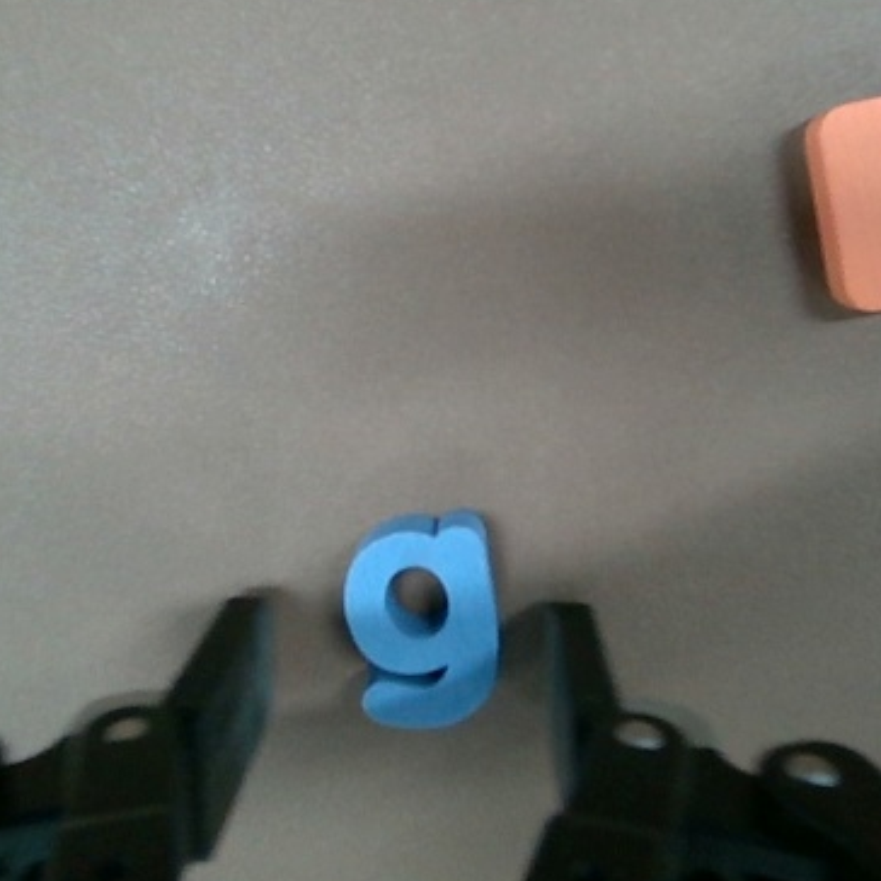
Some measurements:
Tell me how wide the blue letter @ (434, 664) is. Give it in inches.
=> approximately 0.9 in
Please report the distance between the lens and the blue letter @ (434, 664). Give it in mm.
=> approximately 150 mm
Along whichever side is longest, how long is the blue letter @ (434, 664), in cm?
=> approximately 3.4 cm
